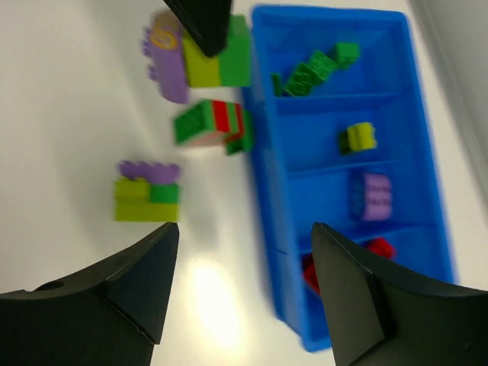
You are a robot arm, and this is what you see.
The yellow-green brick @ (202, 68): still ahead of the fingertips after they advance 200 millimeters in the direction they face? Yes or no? No
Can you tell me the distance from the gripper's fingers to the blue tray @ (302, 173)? 187 millimeters
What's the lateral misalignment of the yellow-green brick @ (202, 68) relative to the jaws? 24 millimeters to the left
